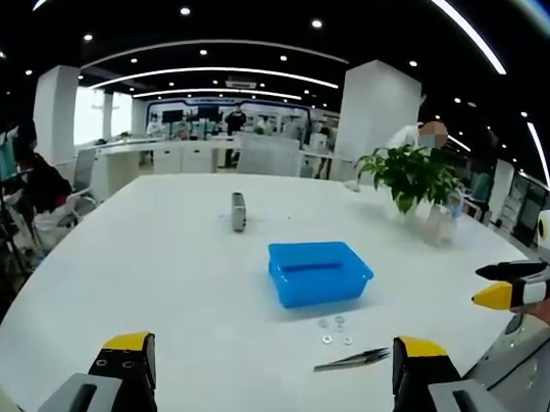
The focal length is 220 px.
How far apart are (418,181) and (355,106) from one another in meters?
3.228

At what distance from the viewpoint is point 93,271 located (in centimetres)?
30.5

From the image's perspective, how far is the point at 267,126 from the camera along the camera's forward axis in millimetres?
5214

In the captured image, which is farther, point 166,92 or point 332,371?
point 166,92

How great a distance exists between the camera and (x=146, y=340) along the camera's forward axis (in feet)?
0.243

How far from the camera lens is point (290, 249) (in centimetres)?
40.4

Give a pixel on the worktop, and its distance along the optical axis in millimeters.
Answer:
[173, 265], 377 millimeters

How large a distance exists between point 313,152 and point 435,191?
2621 mm

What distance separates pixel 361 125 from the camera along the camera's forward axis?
10.369 ft

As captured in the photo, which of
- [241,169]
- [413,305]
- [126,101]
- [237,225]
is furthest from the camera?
[126,101]

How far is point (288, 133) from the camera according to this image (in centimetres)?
349.8

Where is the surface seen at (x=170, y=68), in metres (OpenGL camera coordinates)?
(-2.194, 3.034, -3.553)

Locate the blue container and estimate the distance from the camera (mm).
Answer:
(319, 286), 308 mm

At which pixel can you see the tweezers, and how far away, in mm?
(351, 361), 221 mm

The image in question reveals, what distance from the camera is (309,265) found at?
423 millimetres

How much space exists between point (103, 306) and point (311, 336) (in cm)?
33.9

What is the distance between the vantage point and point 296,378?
0.197m

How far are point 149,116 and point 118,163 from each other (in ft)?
10.858

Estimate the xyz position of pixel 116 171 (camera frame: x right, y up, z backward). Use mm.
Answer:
(-2333, 590, -2551)
